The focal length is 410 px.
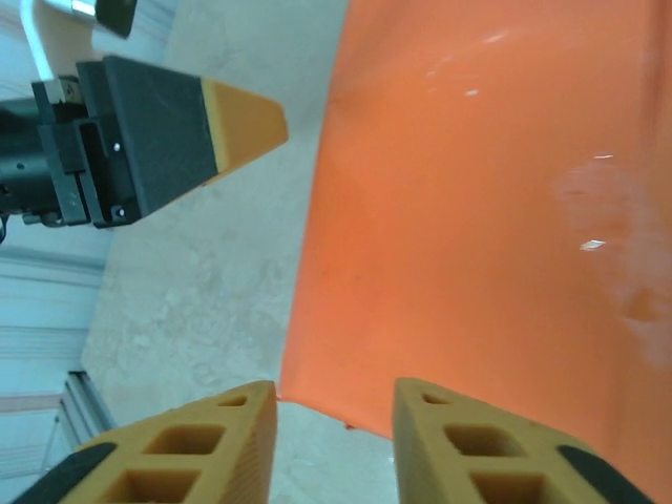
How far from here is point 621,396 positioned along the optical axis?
105mm

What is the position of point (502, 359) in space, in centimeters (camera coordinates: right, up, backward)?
(5.2, -3.4, -12.6)

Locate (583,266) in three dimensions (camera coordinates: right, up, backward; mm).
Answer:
(70, -5, -115)

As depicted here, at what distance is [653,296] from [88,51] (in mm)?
243

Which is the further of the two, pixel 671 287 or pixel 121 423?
pixel 121 423

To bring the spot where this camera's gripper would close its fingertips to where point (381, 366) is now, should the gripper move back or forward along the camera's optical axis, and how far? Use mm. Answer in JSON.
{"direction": "forward", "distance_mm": 63}

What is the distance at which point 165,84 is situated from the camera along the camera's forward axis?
0.494ft

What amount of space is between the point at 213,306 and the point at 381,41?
0.282m

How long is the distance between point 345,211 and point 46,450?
0.758m

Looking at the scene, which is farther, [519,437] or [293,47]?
[293,47]

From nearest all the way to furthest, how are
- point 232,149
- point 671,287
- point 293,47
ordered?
1. point 671,287
2. point 232,149
3. point 293,47

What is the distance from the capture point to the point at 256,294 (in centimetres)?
34.5

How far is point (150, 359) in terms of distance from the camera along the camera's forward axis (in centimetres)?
46.0

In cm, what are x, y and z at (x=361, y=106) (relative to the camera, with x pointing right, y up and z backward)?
(1.3, 6.6, -19.2)

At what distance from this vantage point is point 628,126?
0.113 m

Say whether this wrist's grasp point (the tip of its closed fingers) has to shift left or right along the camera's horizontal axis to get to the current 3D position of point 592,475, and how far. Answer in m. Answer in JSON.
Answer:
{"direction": "right", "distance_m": 0.035}

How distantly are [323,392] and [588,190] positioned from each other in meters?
0.123

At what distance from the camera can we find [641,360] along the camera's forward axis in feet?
0.339

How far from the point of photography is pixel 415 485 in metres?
0.072

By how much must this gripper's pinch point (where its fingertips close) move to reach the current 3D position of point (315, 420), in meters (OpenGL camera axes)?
(-0.013, -0.080, -0.181)

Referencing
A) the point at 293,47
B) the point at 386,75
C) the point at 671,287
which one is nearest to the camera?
the point at 671,287

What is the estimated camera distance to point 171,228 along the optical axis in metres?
0.483

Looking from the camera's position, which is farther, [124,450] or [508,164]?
[508,164]

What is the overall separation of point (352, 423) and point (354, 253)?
0.226ft

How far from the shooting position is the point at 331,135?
0.668 ft

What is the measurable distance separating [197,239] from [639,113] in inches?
15.47

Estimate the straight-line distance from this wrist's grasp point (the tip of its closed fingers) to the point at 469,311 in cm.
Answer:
6.3
